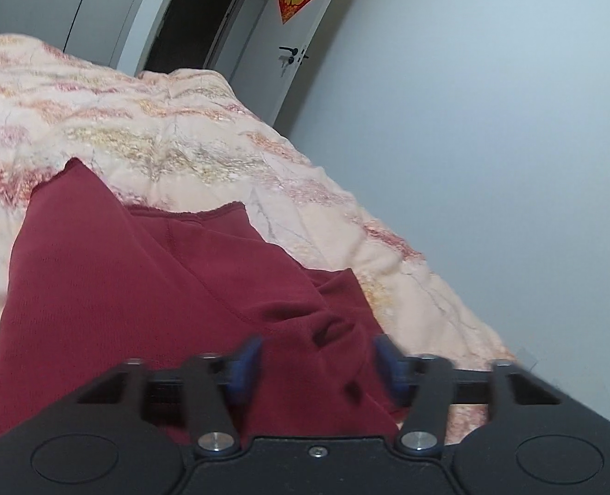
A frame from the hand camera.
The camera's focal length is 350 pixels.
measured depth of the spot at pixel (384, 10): 184 centimetres
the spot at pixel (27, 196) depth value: 26 centimetres
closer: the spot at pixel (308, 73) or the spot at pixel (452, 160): The spot at pixel (452, 160)
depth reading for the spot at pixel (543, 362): 103 centimetres
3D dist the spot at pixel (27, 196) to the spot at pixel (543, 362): 149 centimetres
